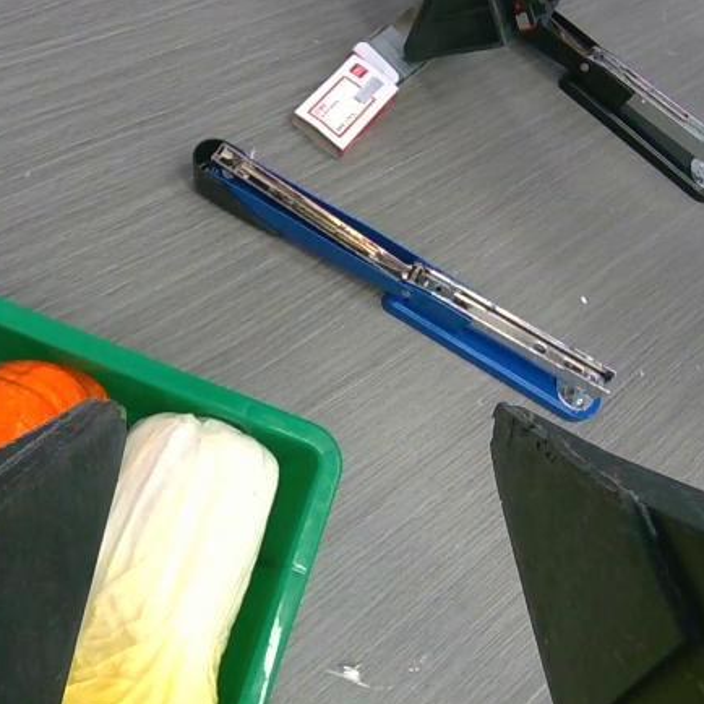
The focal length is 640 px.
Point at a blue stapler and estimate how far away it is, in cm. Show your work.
Position in the image: (482, 333)
Opposite edges: (194, 161), (600, 401)
Apparent size = √((600 − 194)² + (401 − 161)²) = 472 px
Physical size ≈ 28.5 cm
Distance = focal length × physical size / apparent size = 640 × 28.5 / 472 = 38.6 cm
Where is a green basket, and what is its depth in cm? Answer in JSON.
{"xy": [5, 333], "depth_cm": 26.9}
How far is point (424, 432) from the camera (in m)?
0.37
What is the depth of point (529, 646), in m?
0.35
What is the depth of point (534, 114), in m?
0.47
